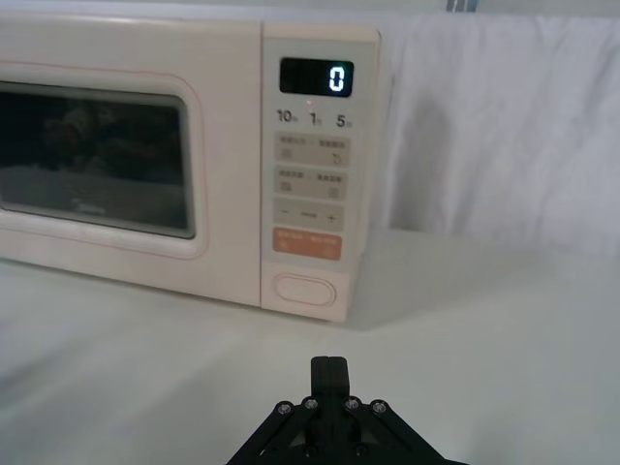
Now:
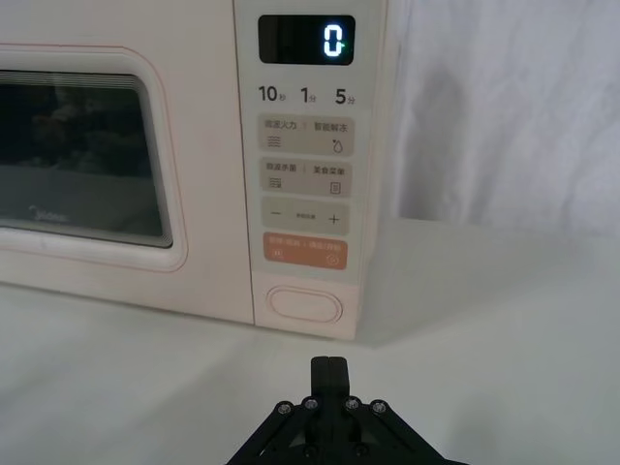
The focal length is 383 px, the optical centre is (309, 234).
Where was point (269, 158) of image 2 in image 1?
[282, 166]
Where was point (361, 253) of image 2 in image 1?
[353, 247]
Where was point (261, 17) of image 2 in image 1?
[282, 59]
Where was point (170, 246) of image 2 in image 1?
[192, 237]
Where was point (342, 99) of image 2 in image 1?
[342, 123]
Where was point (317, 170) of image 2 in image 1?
[320, 177]
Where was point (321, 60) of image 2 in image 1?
[327, 93]
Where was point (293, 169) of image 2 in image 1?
[300, 176]
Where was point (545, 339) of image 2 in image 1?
[506, 329]
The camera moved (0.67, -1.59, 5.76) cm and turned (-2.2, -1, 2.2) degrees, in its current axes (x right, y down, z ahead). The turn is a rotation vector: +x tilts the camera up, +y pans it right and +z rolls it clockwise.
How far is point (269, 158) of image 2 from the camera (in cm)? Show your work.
Match in image 1: (282, 166)
Lens distortion: small
Without the rotation = (282, 166) rotated by (2.2, 1, -2.2) degrees = (286, 152)
Shift in x = 286 - 269 = 17 px
Pixels from centre = 286 - 309 = -23 px
Depth = (focal length * move right - pixels from centre * move ahead) / shift = (383 * 0.67 - (-23) * 5.76) / 17 = (256.61 - (-132.48)) / 17 = 389.09 / 17 = 22.9 cm
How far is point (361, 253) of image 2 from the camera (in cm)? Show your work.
Match in image 1: (353, 247)
Lens distortion: small
Without the rotation = (353, 247) rotated by (2.2, 1, -2.2) degrees = (360, 230)
Shift in y = 230 - 253 = -23 px
Pixels from centre = 230 - 234 = -4 px
Depth = (focal length * move down - pixels from centre * move ahead) / shift = (383 * (-1.59) - (-4) * 5.76) / (-23) = (-608.97 - (-23.04)) / (-23) = -585.93 / (-23) = 25.5 cm
